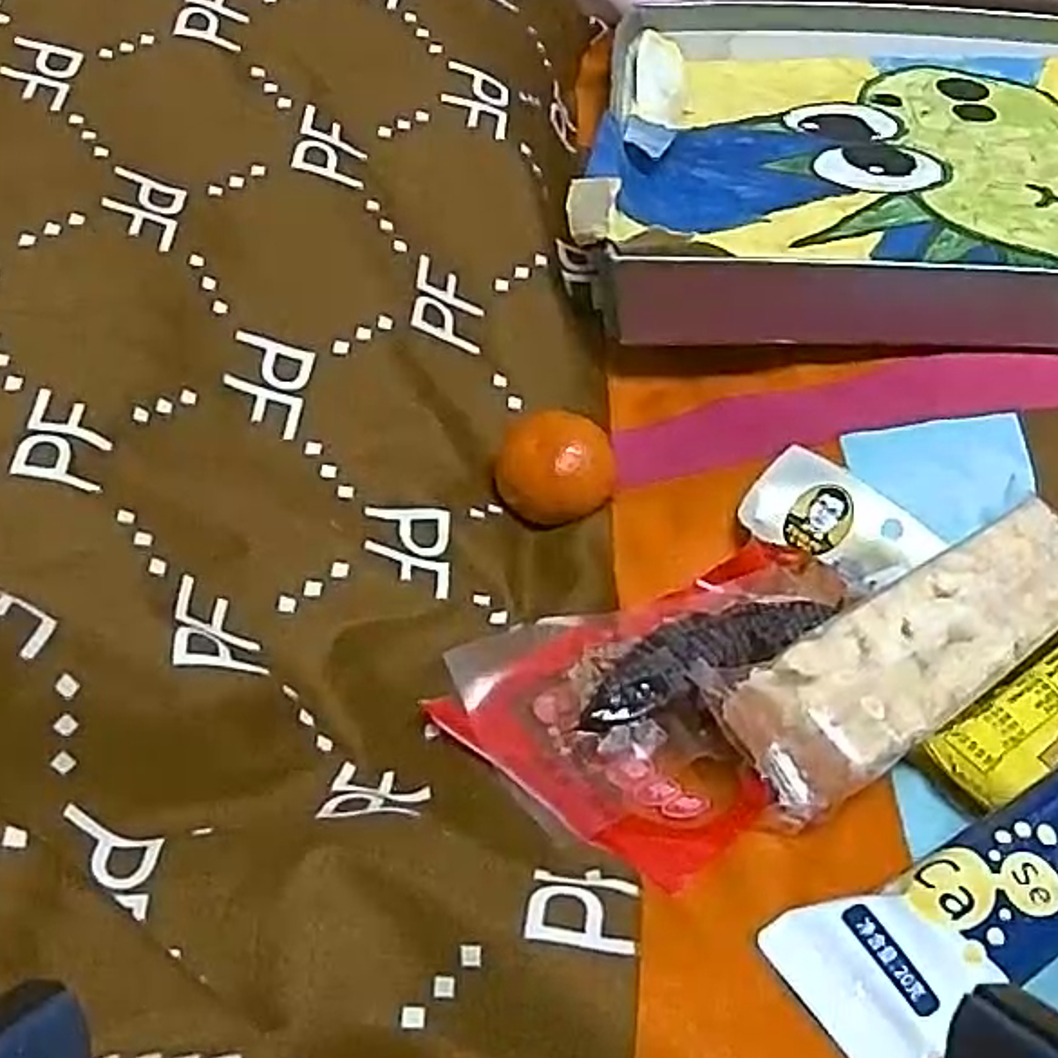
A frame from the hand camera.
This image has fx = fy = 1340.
To grasp the small orange, the gripper must open about 3.7 cm.
